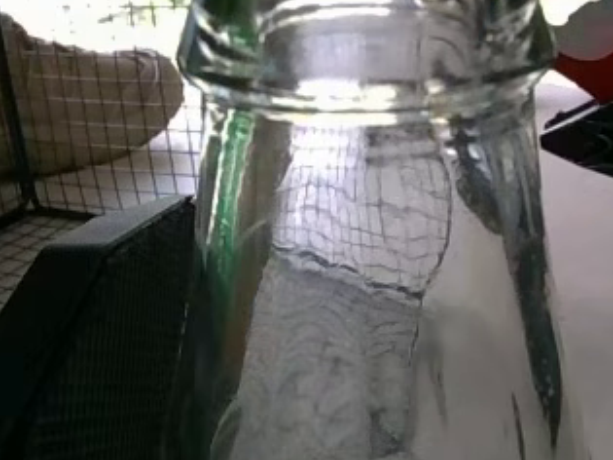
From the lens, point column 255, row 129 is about 3.0 in away.
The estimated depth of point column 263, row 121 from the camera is 3.0 in.
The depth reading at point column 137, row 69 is 20.7 in.
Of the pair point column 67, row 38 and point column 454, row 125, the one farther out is point column 67, row 38.
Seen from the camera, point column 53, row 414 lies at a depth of 2.5 in.
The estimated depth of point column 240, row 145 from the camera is 3.0 in.
